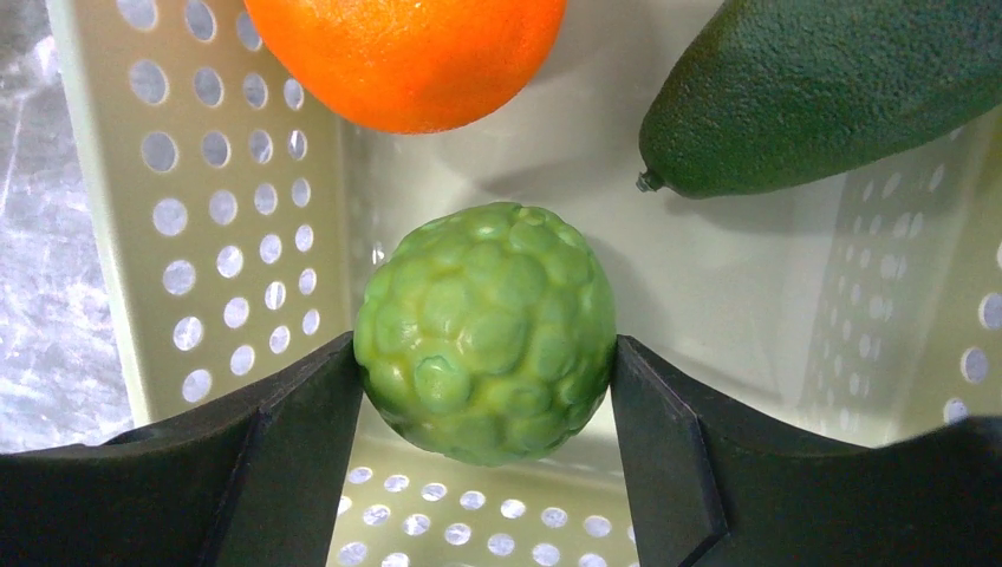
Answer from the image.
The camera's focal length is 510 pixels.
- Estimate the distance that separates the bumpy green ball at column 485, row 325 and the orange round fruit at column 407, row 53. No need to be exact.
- I'd say 6 cm.
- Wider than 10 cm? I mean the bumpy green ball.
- no
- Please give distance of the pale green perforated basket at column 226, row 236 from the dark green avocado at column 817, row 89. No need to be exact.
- My estimate is 14 cm.
